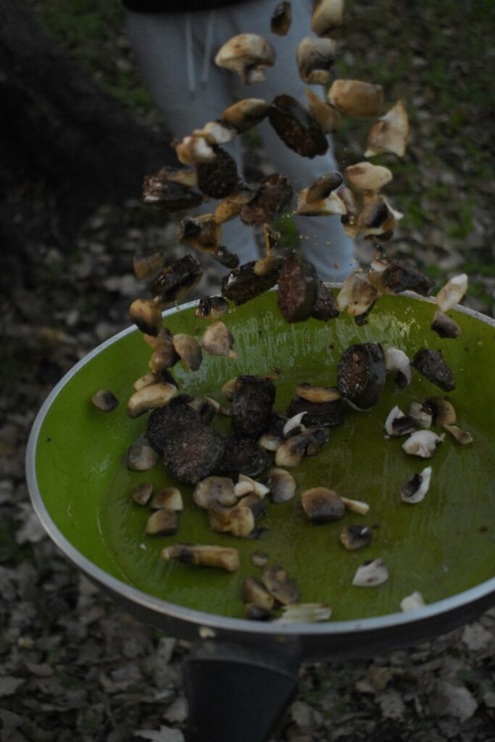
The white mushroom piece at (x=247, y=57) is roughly 33 millimeters across.
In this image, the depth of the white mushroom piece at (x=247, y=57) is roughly 675 millimeters.
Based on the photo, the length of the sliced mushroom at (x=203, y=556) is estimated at 42 millimeters.
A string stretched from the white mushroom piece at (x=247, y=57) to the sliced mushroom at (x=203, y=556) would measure 281 millimeters.
